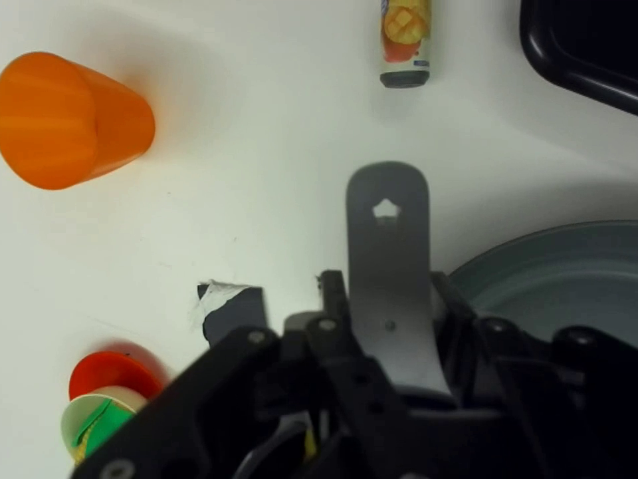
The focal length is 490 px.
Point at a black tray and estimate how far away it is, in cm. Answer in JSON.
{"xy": [628, 60], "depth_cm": 24.1}
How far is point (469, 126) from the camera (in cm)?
29.0
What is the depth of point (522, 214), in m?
0.291
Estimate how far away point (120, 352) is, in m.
0.404
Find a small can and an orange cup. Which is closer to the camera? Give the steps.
Small can: pixel (405, 43), depth ≈ 26.6 cm
Orange cup: pixel (63, 123), depth ≈ 34.0 cm
Comparison: 26.6 < 34.0
Closer: small can
